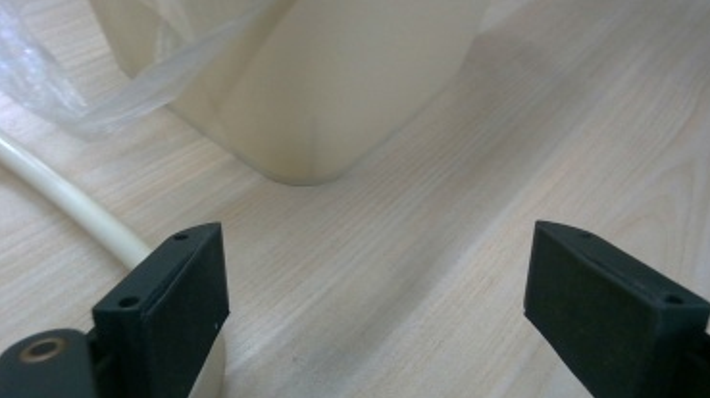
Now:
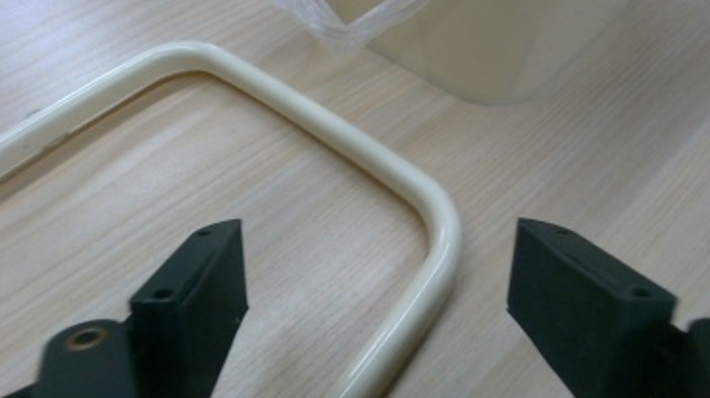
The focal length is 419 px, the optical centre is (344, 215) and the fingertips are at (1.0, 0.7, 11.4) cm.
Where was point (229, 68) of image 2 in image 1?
out of view
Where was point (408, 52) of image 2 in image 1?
[211, 125]
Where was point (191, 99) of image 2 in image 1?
out of view
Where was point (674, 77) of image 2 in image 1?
[487, 155]
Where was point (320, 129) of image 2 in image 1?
[81, 220]
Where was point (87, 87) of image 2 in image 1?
out of view
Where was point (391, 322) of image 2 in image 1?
out of view
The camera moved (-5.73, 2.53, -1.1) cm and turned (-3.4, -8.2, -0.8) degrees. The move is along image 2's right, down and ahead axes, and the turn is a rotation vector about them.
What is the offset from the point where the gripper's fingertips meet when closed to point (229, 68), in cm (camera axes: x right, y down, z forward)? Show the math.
Same point in image 1: out of view, so can't triangulate
Depth by eye ≈ 18.0 cm
Right of the camera = (x - centre x) * depth / focal length = (229 - 344) * 18.0 / 419 = -4.9 cm
Down from the camera = (y - centre y) * depth / focal length = (68 - 215) * 18.0 / 419 = -6.3 cm
From the fingertips = (right, down, depth) - fingertips = (-4.9, -6.3, 18.0) - (1.0, 0.7, 11.4) = (-5.9, -7.0, 6.6) cm
Would the fingertips close on that exact spot? no
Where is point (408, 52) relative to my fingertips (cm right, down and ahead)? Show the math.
Same point in image 1: (211, 125)
Lens distortion: small
With the camera's turn undone = (211, 125) rotated by (3.4, 8.2, 0.8) degrees = (275, 101)
Shift in x = 275 - 408 = -133 px
Pixels from centre = 275 - 344 = -69 px
Depth = (focal length * move right - pixels from centre * move ahead) / shift = (419 * (-5.73) - (-69) * (-1.1)) / (-133) = (-2400.87 - 75.9) / (-133) = -2476.77 / (-133) = 18.6 cm
Right of the camera = (x - centre x) * depth / focal length = (408 - 344) * 18.6 / 419 = 2.8 cm
Down from the camera = (y - centre y) * depth / focal length = (52 - 215) * 18.6 / 419 = -7.2 cm
From the fingertips = (right, down, depth) - fingertips = (2.8, -7.2, 18.6) - (1.0, 0.7, 11.4) = (1.8, -7.9, 7.2) cm
Would the fingertips close on that exact spot? no
